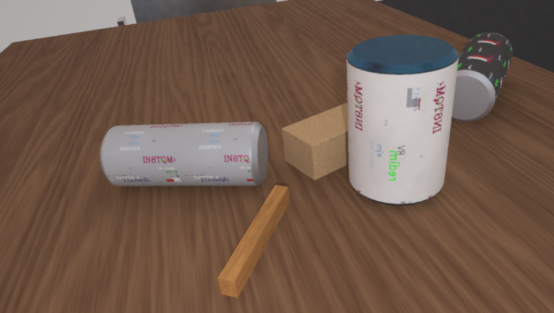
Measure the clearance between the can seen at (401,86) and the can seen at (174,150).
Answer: Approx. 7.0 cm
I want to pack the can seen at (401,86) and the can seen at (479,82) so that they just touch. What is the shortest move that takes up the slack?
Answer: Approx. 8.2 cm
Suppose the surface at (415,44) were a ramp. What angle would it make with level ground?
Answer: Approx. 0°
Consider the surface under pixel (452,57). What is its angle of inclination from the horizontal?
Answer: Approx. 46°
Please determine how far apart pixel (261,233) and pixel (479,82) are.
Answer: Approx. 25.3 cm
